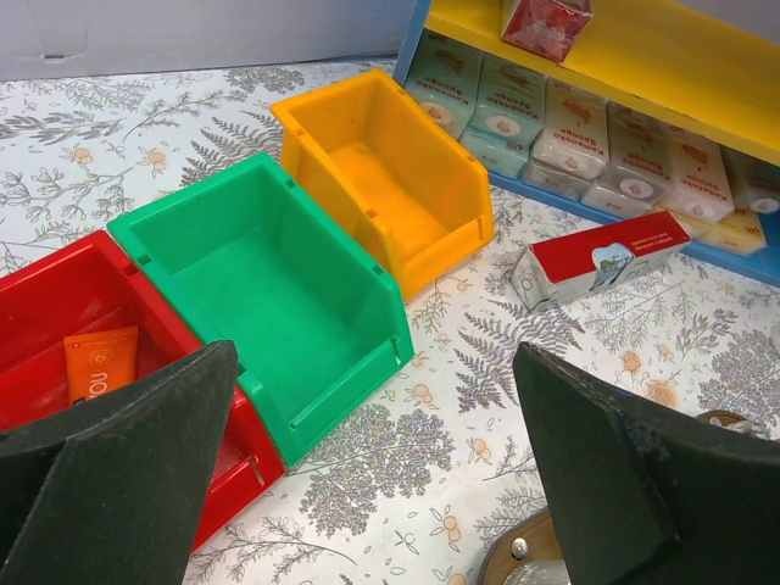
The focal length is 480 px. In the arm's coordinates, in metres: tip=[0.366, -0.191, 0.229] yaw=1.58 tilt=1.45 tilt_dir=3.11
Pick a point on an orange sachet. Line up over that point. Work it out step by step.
Orange sachet: pixel (100, 363)
Where the gripper would land: (295, 483)
Error right in the picture ≈ -0.134 m
Error up in the picture ≈ 0.062 m
Picture right, in the arm's axes = (cos(yaw), sin(yaw)) = (cos(1.58), sin(1.58)) = (-0.009, 1.000)
Picture up, in the arm's axes = (-sin(yaw), cos(yaw)) = (-1.000, -0.009)
Move = error right × picture right + error up × picture up = -0.134 × (-0.009, 1.000) + 0.062 × (-1.000, -0.009) = (-0.061, -0.135) m
Target = tip + move = (0.366, -0.191) + (-0.061, -0.135) = (0.305, -0.326) m
Distance to move = √((-0.061)² + (-0.135)²) = 0.148 m
Lined up before the move (within 0.02 m)? 0.148 ≥ 0.02, so no
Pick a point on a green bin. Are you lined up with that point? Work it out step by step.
Green bin: pixel (268, 293)
Where the gripper would land: (295, 483)
Error right in the picture ≈ -0.036 m
Error up in the picture ≈ 0.138 m
Picture right, in the arm's axes = (cos(yaw), sin(yaw)) = (cos(1.58), sin(1.58)) = (-0.009, 1.000)
Picture up, in the arm's axes = (-sin(yaw), cos(yaw)) = (-1.000, -0.009)
Move = error right × picture right + error up × picture up = -0.036 × (-0.009, 1.000) + 0.138 × (-1.000, -0.009) = (-0.138, -0.037) m
Target = tip + move = (0.366, -0.191) + (-0.138, -0.037) = (0.228, -0.228) m
Distance to move = √((-0.138)² + (-0.037)²) = 0.143 m
Lined up (within 0.02 m)? 0.143 ≥ 0.02, so no
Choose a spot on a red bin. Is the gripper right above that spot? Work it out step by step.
Red bin: pixel (61, 317)
Where the gripper would land: (295, 483)
Error right in the picture ≈ -0.160 m
Error up in the picture ≈ 0.083 m
Picture right, in the arm's axes = (cos(yaw), sin(yaw)) = (cos(1.58), sin(1.58)) = (-0.009, 1.000)
Picture up, in the arm's axes = (-sin(yaw), cos(yaw)) = (-1.000, -0.009)
Move = error right × picture right + error up × picture up = -0.160 × (-0.009, 1.000) + 0.083 × (-1.000, -0.009) = (-0.082, -0.161) m
Target = tip + move = (0.366, -0.191) + (-0.082, -0.161) = (0.284, -0.352) m
Distance to move = √((-0.082)² + (-0.161)²) = 0.181 m
Lined up (within 0.02 m)? 0.181 ≥ 0.02, so no
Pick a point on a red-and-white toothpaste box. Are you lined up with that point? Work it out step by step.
Red-and-white toothpaste box: pixel (597, 258)
Where the gripper would land: (295, 483)
Error right in the picture ≈ 0.244 m
Error up in the picture ≈ 0.193 m
Picture right, in the arm's axes = (cos(yaw), sin(yaw)) = (cos(1.58), sin(1.58)) = (-0.009, 1.000)
Picture up, in the arm's axes = (-sin(yaw), cos(yaw)) = (-1.000, -0.009)
Move = error right × picture right + error up × picture up = 0.244 × (-0.009, 1.000) + 0.193 × (-1.000, -0.009) = (-0.195, 0.242) m
Target = tip + move = (0.366, -0.191) + (-0.195, 0.242) = (0.171, 0.051) m
Distance to move = √((-0.195)² + 0.242²) = 0.311 m
Lined up (within 0.02 m)? 0.311 ≥ 0.02, so no
